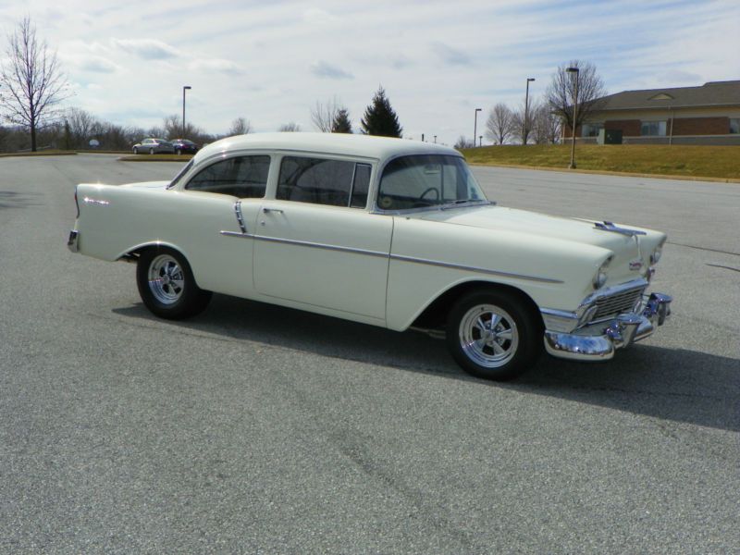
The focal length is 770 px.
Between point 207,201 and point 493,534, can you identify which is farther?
point 207,201

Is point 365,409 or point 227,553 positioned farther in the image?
point 365,409

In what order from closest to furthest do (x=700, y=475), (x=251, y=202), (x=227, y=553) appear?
(x=227, y=553), (x=700, y=475), (x=251, y=202)

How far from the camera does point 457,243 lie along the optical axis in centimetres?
519

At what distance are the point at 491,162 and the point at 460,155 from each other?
46.9m

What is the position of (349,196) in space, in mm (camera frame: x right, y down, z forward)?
(-156, -607, 5754)

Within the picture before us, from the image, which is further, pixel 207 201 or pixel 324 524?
pixel 207 201

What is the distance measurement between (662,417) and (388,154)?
105 inches

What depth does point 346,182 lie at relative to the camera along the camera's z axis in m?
5.79

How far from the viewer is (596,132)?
67000 millimetres

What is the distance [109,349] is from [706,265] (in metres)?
7.78

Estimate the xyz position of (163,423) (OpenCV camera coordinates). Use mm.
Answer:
(-1166, 821, 4328)

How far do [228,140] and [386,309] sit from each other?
224 centimetres

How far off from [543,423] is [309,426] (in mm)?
1353

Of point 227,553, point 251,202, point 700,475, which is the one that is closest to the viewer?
point 227,553

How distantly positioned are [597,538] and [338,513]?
3.56 ft

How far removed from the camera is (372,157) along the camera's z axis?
5.71 m

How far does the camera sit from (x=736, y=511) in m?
3.42

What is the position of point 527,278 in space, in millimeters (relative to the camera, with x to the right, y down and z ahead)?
(1017, 9, 4949)

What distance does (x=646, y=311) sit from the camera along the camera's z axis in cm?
550

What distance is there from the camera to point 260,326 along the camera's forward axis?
655 centimetres

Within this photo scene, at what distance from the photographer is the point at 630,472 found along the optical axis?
3803 mm

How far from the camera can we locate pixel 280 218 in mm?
5938
